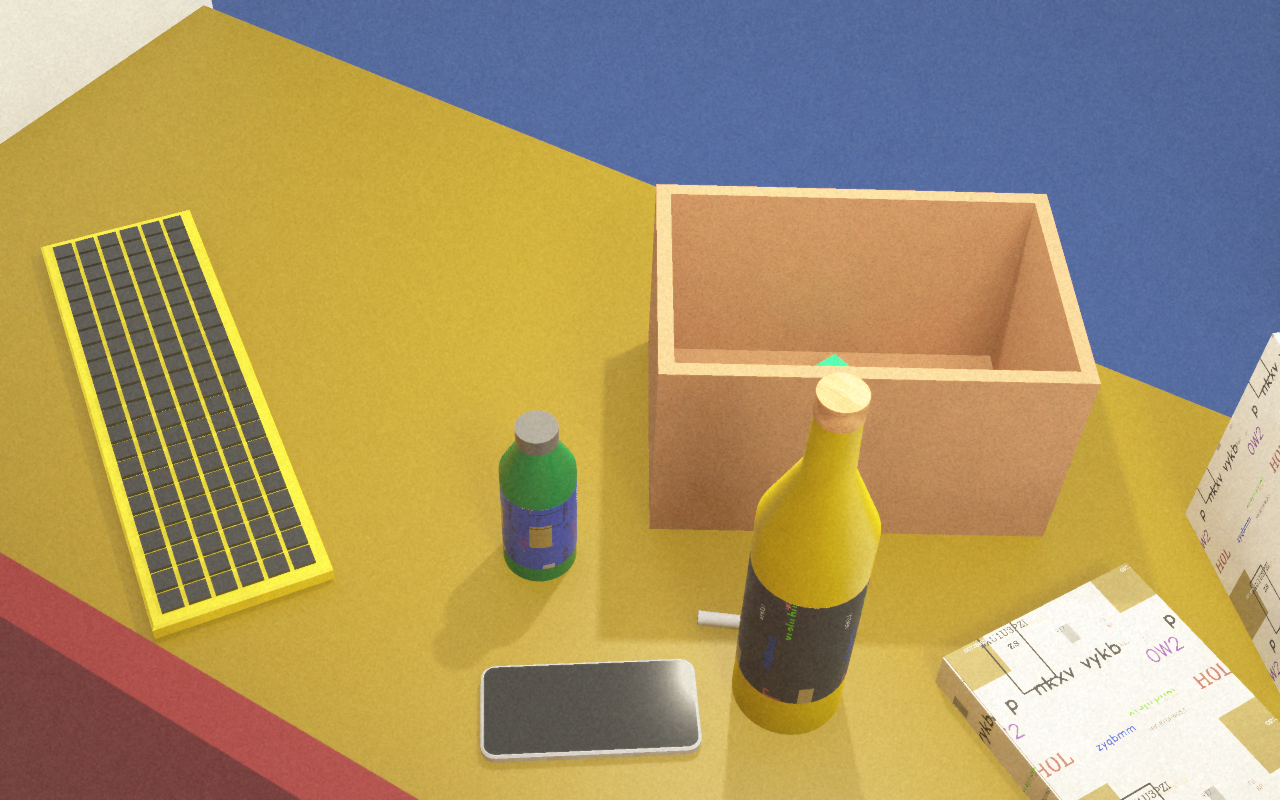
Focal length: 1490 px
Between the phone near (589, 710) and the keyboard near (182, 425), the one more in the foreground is the phone.
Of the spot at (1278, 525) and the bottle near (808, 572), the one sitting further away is the spot at (1278, 525).
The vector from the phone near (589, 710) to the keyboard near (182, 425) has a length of 405 mm.
